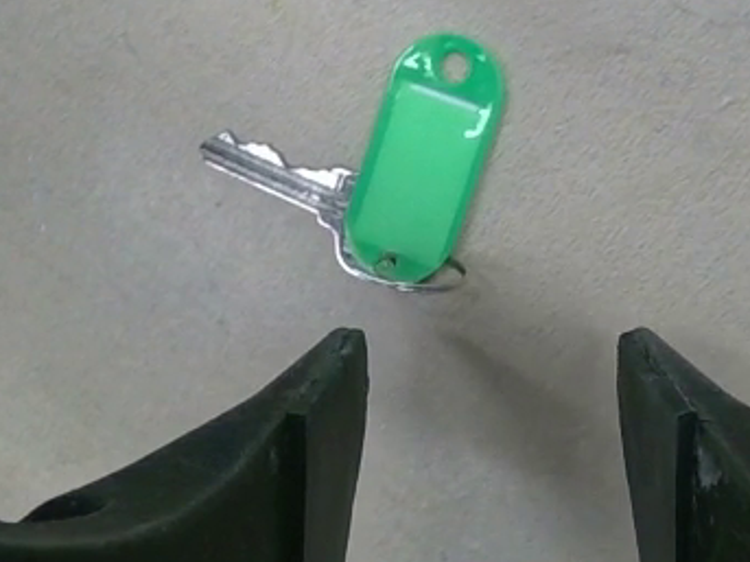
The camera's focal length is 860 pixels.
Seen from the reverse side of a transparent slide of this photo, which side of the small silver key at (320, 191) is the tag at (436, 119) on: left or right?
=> left
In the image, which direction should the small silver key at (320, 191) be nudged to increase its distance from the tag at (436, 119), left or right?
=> left
